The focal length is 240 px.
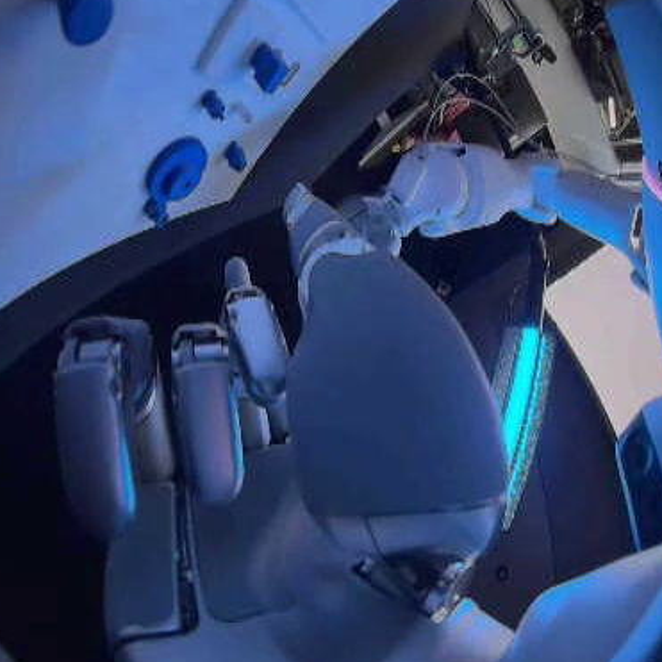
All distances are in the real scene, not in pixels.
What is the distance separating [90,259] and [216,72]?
0.195 m

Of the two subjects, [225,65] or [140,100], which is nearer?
[140,100]

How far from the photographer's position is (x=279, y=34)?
11.9 centimetres

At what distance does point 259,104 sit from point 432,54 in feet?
1.395

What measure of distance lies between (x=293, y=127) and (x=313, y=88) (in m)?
0.068

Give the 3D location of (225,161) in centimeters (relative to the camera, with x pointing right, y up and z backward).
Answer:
(-12.2, 15.8, -23.4)

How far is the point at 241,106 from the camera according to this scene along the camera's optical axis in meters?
0.172

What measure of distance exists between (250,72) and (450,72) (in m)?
0.598

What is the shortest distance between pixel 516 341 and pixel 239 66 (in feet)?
2.082

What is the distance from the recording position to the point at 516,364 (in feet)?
1.487

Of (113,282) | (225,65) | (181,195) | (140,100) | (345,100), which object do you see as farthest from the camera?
(345,100)

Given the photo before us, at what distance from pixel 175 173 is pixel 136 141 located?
0.048m

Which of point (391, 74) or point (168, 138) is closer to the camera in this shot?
point (168, 138)

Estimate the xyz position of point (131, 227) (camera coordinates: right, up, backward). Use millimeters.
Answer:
(-201, 80, -180)

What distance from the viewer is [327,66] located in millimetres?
204

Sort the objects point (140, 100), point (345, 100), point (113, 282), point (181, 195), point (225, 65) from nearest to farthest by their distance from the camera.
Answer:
1. point (140, 100)
2. point (225, 65)
3. point (181, 195)
4. point (113, 282)
5. point (345, 100)

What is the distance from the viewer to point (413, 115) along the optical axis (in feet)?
4.024

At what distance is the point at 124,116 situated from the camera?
86 mm

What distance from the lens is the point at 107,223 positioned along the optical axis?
0.476ft

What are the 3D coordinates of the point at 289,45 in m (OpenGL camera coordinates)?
(-0.029, 0.184, -0.136)

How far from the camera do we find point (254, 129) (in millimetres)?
222

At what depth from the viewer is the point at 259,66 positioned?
0.122m
